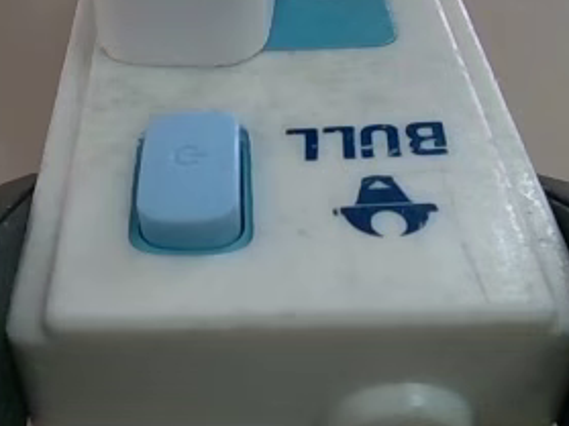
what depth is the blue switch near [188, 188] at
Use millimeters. Approx. 88 millimeters
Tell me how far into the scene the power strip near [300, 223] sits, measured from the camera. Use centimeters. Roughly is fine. Approx. 9 centimeters
